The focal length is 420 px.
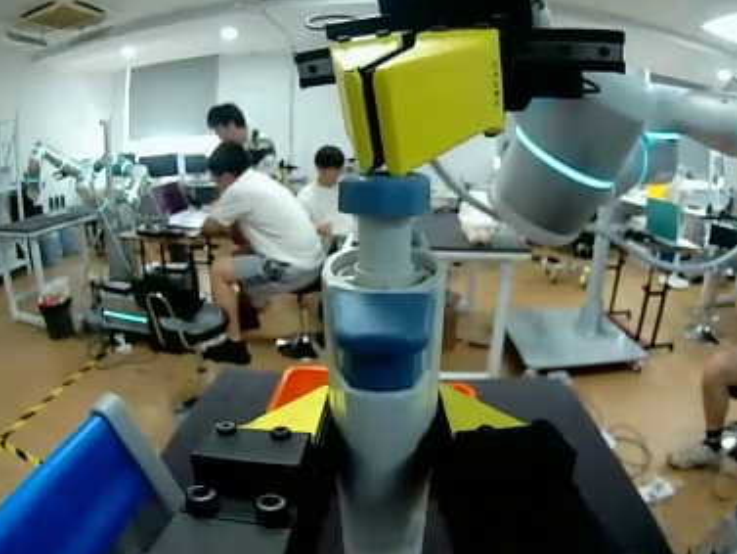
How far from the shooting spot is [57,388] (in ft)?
5.814

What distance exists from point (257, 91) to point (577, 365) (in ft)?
16.411

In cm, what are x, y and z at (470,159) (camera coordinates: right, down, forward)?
(132.5, -151.0, 513.3)

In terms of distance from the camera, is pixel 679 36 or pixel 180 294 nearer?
pixel 180 294

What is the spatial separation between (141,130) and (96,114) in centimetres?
78.0

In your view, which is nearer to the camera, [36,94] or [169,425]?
[169,425]

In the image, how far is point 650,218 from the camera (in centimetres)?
222.3

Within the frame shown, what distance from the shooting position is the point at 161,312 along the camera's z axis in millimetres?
1396

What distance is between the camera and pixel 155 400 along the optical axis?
72.95 inches

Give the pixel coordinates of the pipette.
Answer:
[380, 351]

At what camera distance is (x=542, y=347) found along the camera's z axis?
2.226m

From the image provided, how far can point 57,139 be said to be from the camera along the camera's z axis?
4073mm

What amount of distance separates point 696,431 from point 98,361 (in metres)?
3.294

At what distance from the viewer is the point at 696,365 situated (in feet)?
6.580

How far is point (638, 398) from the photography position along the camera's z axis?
5.926 feet

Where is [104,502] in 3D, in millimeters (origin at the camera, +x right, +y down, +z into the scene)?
(-170, 151, 200)

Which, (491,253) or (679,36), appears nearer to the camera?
(491,253)

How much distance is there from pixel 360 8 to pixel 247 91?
7.623 ft
